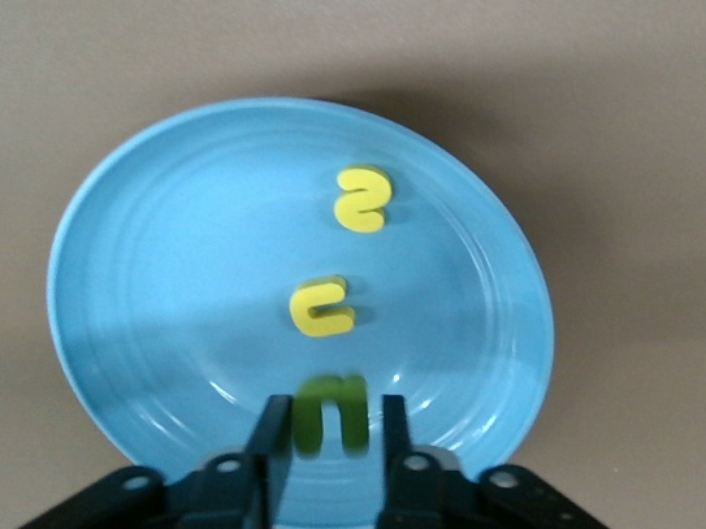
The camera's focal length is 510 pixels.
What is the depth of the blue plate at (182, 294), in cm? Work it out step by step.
True size ≈ 19.2 cm
Edges: (69, 205), (536, 416)
Size in pixels = √((536 - 69)² + (416 - 205)²) = 512 px
Distance from the camera = focal length · true size / size in pixels = 510 · 19.2 / 512 = 19.1 cm
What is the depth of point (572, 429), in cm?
23.2
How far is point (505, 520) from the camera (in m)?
0.100
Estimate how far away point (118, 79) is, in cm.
18.5
